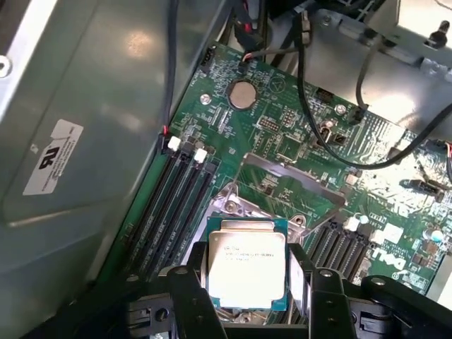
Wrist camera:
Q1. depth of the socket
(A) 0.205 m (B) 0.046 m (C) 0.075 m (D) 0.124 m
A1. (A)

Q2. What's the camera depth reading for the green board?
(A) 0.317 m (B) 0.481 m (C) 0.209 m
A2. (C)

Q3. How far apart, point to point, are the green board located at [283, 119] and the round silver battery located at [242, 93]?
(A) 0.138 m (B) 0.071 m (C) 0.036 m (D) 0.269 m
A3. (C)

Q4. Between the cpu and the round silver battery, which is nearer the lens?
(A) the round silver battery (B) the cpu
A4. (B)

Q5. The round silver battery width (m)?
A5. 0.019 m.

